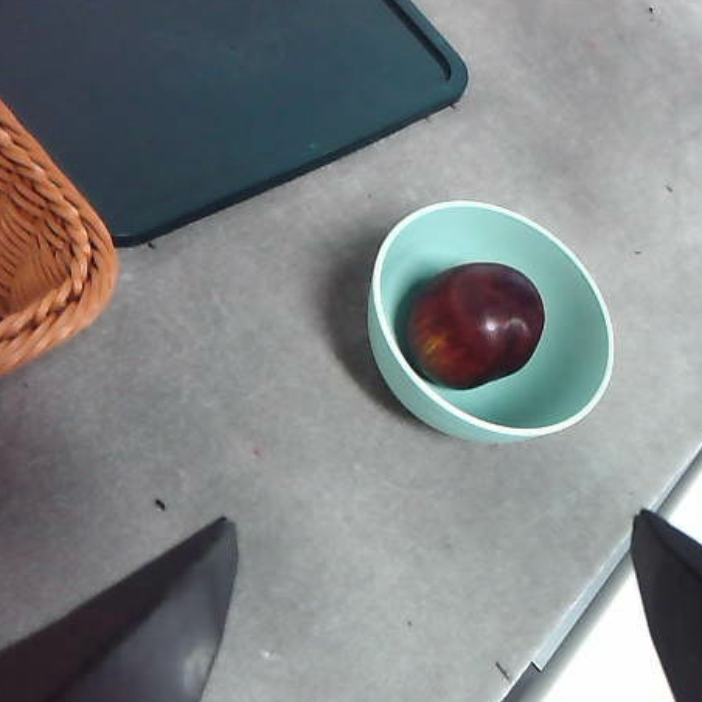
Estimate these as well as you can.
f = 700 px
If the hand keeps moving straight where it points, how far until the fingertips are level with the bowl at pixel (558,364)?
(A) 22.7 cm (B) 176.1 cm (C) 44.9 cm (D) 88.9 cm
A
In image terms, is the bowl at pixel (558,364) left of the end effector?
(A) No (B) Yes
A
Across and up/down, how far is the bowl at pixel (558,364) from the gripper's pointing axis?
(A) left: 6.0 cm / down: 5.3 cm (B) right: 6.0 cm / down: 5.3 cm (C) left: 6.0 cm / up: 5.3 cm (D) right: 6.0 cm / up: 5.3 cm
B
